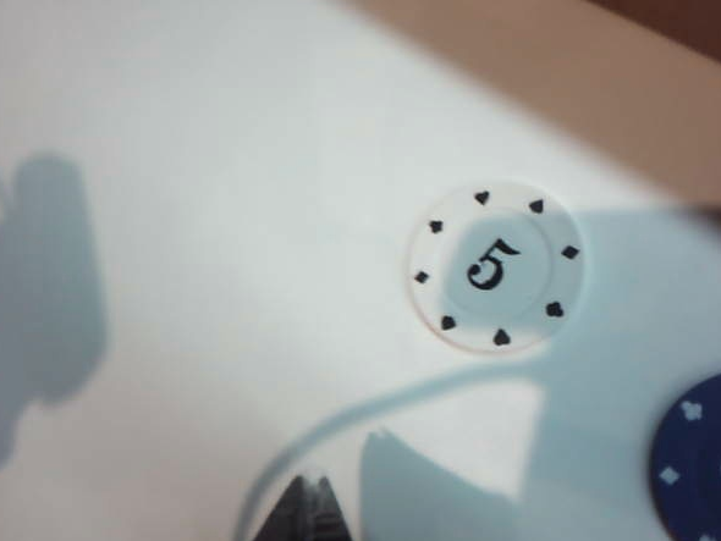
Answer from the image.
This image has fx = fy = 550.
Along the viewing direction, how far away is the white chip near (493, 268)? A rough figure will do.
12cm
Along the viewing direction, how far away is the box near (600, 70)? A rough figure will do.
12cm
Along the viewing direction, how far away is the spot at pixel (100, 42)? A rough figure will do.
20cm
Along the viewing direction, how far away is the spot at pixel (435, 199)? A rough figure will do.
13cm
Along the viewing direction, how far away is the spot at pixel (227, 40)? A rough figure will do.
17cm
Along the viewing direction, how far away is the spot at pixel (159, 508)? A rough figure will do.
15cm
